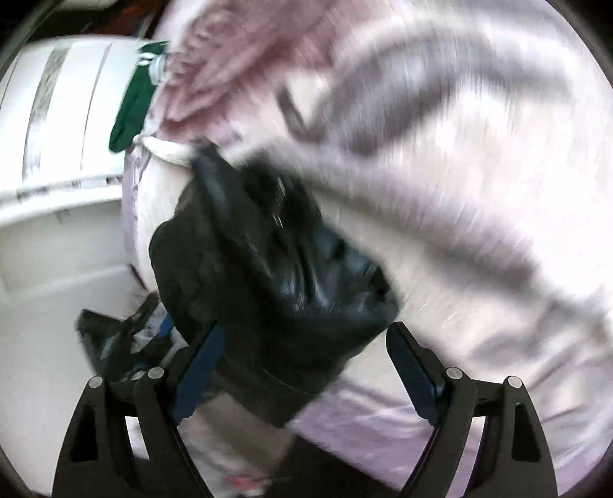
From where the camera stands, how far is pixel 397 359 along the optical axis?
0.096 m

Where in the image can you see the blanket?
(440,161)

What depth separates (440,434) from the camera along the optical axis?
4.2 centimetres

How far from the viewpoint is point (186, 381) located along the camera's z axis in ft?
0.234

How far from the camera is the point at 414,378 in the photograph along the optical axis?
0.076m

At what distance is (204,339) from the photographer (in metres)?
0.095

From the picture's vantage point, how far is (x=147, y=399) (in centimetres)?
5.5

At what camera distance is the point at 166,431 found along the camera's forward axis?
0.045 m
